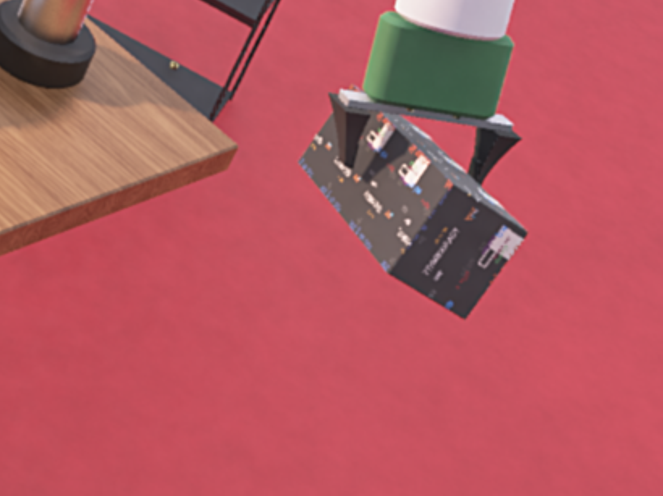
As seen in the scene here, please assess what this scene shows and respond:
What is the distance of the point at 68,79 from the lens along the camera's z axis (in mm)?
1531

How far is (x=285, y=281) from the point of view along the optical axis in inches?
108.05

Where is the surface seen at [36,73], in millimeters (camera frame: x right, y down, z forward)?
(-244, -145, 1514)

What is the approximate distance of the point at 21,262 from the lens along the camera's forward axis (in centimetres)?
250.6

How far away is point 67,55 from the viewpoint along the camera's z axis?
1516mm

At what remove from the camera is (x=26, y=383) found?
7.608ft

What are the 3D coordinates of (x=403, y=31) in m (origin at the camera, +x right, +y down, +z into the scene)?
(0.047, -0.141, 1.201)

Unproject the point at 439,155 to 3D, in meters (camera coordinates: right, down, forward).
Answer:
(0.074, -0.063, 1.260)

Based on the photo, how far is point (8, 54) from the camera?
1510 millimetres

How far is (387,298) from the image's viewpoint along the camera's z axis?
283.0 centimetres

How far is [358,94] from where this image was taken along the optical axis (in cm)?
123.1

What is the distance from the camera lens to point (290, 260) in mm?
2794
